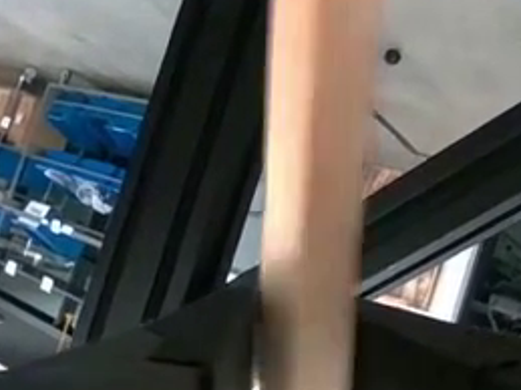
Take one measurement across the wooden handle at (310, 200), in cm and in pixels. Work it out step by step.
Physical size ≈ 1.3 cm
Edge pixels: (265, 198), (360, 204)
Size in pixels = √((360 − 265)² + (204 − 198)²) = 95 px
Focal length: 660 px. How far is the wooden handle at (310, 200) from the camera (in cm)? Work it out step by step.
Depth = focal length × physical size / size in pixels = 660 × 1.3 / 95 = 9.0 cm
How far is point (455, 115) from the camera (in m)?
3.174
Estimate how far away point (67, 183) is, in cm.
563.0
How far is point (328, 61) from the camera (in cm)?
8.4
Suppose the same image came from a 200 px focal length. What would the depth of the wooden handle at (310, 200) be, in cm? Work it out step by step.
Depth = focal length × physical size / size in pixels = 200 × 1.3 / 95 = 2.7 cm
